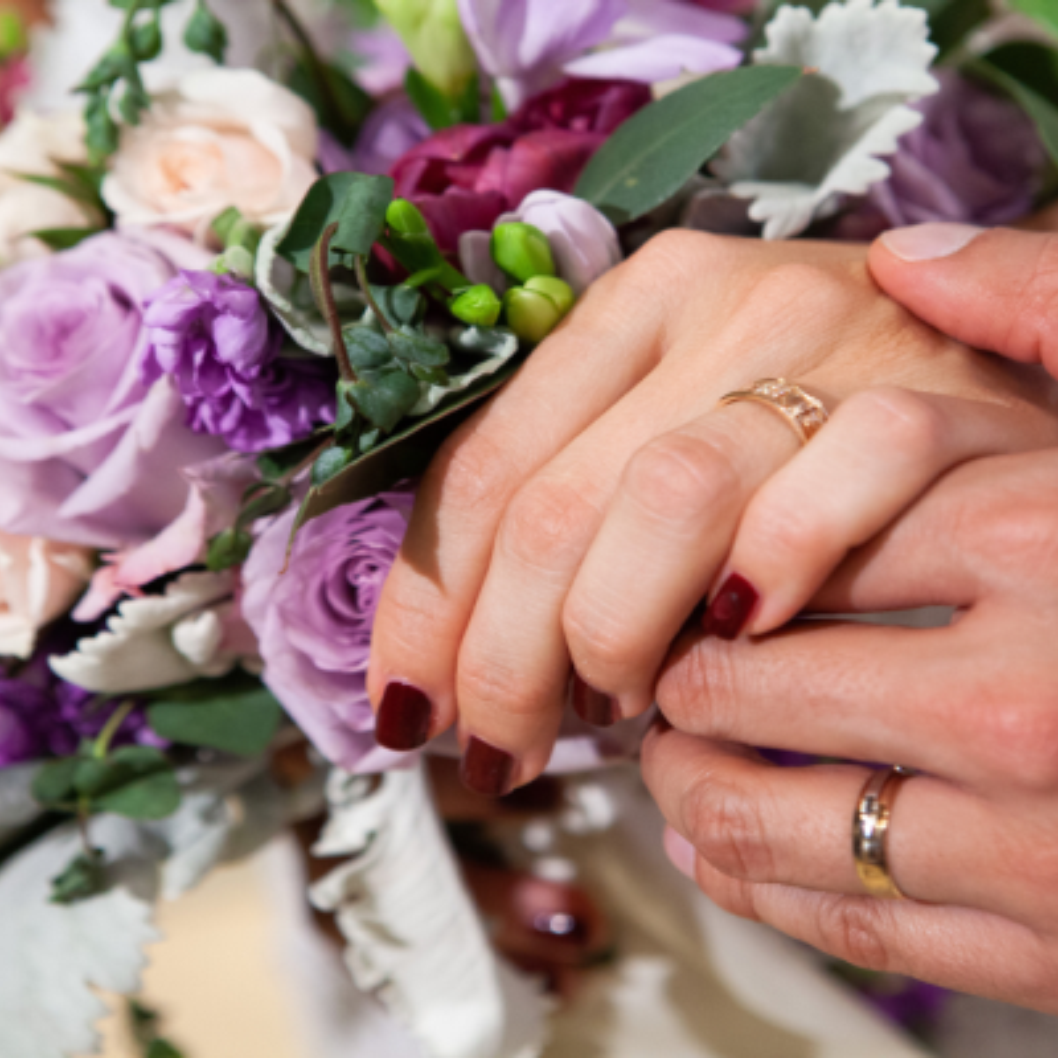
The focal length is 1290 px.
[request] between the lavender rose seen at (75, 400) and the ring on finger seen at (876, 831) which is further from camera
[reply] The lavender rose
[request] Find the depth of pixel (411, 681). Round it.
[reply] 23 cm
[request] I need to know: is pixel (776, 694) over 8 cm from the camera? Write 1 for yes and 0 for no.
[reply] 1
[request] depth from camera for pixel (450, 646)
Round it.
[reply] 23 cm
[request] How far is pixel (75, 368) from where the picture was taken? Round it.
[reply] 24 cm
